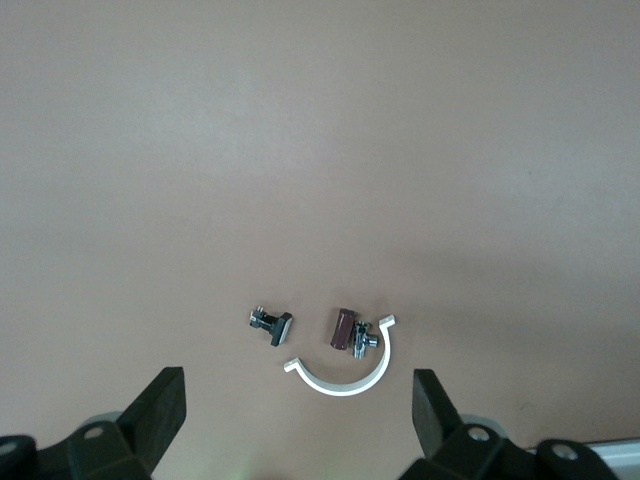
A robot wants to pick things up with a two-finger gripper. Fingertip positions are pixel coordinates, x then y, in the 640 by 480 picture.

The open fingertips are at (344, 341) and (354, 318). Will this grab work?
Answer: No

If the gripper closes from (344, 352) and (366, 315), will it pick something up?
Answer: Yes

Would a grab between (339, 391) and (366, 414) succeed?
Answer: No

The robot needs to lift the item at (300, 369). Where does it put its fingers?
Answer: [[345, 371], [372, 396]]

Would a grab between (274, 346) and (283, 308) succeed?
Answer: Yes

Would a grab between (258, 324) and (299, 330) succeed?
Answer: No

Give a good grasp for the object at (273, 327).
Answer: [[245, 314], [292, 336]]

